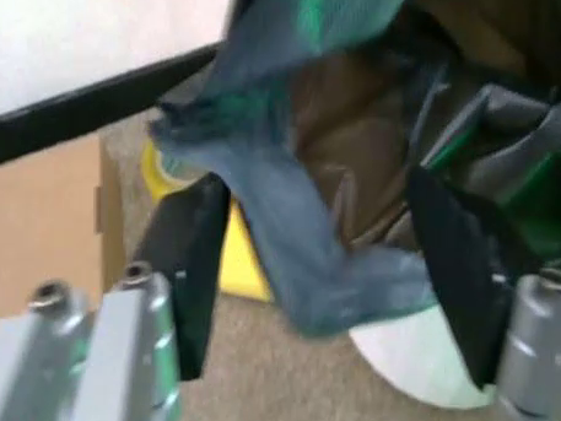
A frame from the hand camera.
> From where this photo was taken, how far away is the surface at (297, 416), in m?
0.351m
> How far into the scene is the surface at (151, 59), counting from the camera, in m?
0.538m
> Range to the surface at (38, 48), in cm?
48.5cm
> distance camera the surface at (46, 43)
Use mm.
484mm
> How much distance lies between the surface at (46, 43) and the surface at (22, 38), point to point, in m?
0.024m
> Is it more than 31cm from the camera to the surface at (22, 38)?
yes
